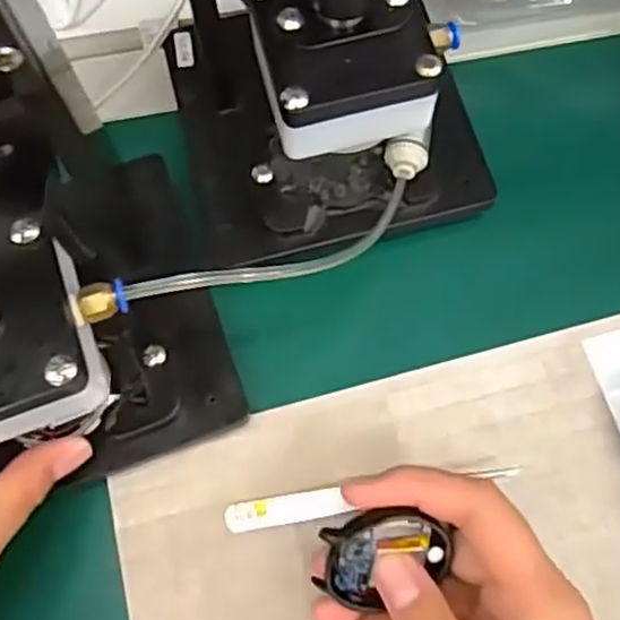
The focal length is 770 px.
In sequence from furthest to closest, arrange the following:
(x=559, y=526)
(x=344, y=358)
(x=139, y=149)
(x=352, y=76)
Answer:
(x=344, y=358) > (x=139, y=149) > (x=559, y=526) > (x=352, y=76)

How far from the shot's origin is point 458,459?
1.059 ft

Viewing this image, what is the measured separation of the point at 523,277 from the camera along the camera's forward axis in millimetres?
440

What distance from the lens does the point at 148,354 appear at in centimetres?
30.8

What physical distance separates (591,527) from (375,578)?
99mm

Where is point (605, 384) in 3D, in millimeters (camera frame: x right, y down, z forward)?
(127, 31, 332)

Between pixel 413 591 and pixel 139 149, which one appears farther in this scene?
pixel 139 149

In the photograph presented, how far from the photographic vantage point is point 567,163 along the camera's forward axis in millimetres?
424

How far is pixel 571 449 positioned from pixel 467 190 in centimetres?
11.8

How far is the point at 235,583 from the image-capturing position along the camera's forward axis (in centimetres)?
31.1

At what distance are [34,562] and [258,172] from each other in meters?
0.183

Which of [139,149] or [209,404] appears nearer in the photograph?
[209,404]

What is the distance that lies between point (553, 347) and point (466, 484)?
0.102 meters

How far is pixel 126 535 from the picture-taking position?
31.6 cm

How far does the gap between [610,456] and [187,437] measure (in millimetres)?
173

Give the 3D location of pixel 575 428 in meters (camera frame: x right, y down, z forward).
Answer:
(0.110, 0.048, 0.322)

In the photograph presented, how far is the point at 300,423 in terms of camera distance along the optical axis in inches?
13.01

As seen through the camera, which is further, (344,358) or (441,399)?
(344,358)

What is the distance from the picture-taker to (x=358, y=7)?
0.227 m

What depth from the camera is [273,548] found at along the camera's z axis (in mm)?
317

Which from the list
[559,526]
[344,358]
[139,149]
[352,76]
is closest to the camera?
[352,76]

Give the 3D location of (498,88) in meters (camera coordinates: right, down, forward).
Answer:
(0.108, -0.127, 0.429)
